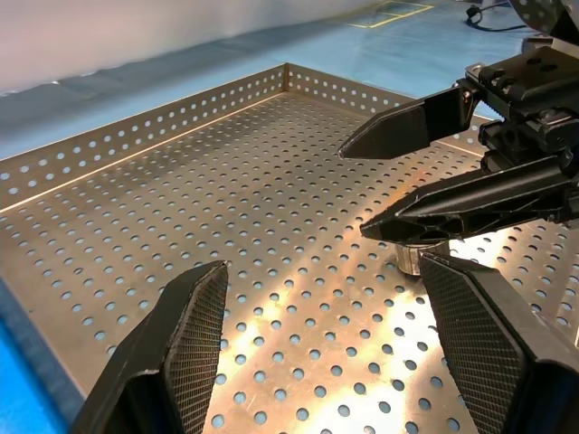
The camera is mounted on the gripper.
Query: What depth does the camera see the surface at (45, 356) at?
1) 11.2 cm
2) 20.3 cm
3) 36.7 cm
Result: 2
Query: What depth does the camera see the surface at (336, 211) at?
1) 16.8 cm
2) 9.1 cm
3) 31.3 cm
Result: 3
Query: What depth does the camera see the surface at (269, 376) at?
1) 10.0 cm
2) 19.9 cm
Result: 2
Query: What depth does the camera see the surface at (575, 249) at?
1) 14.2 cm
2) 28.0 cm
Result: 2
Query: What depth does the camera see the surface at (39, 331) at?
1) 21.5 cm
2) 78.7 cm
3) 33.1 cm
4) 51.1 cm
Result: 1
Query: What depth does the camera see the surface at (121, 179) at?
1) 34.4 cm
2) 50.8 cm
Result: 1
